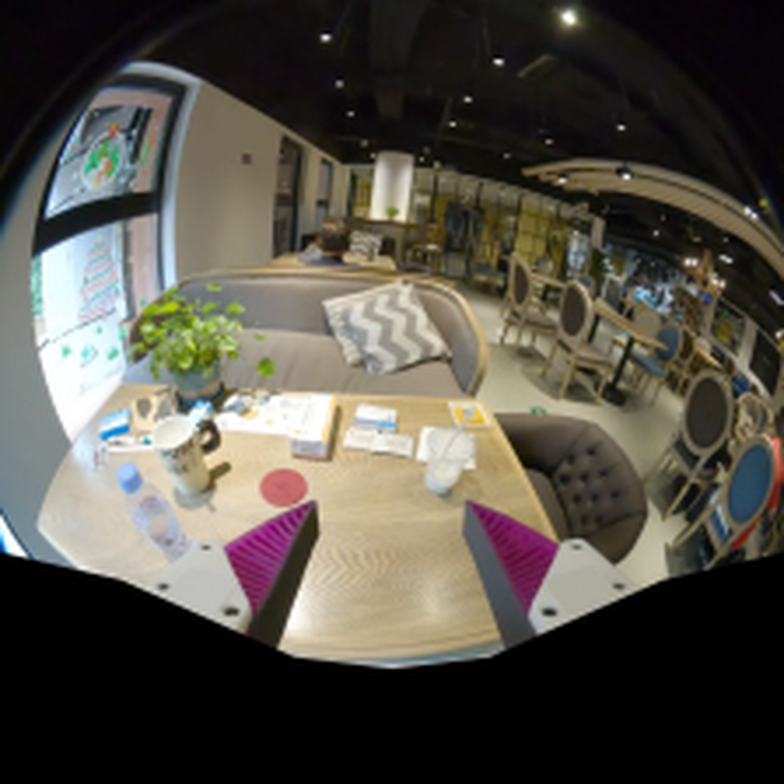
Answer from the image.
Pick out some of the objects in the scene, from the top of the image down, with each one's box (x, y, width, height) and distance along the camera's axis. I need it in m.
1. gray zigzag pillow: [350, 231, 32, 25]; 3.374 m
2. green potted plant: [588, 248, 24, 42]; 4.800 m
3. gray sofa: [178, 270, 308, 129]; 1.551 m
4. gray zigzag pillow: [322, 280, 80, 88]; 1.481 m
5. gray zigzag pillow: [343, 284, 109, 90]; 1.382 m
6. green potted plant: [130, 287, 143, 115]; 0.548 m
7. white box: [290, 396, 46, 62]; 0.580 m
8. white paper sheet: [217, 396, 91, 38]; 0.698 m
9. yellow card: [448, 402, 42, 25]; 0.794 m
10. white box: [354, 402, 42, 28]; 0.694 m
11. gray tufted armchair: [497, 413, 151, 151]; 0.804 m
12. white cup: [150, 416, 70, 78]; 0.443 m
13. white paper sheet: [343, 427, 70, 31]; 0.655 m
14. red round coaster: [259, 469, 49, 39]; 0.519 m

